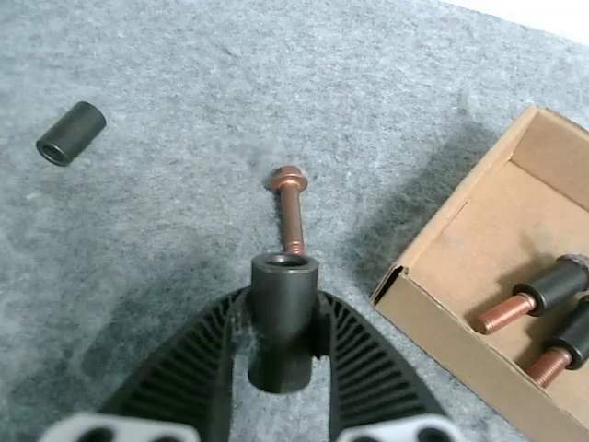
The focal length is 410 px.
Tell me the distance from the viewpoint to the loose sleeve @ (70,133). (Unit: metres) The loose sleeve @ (70,133) sits about 0.208 metres away.
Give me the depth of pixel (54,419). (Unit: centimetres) It's roughly 15.0 centimetres from the lens.
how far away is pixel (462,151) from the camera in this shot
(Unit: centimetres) The depth is 26.8 centimetres.
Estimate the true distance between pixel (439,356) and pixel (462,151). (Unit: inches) It comes to 5.6 inches.
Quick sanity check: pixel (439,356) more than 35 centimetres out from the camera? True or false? False.
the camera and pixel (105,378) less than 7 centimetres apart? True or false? False.
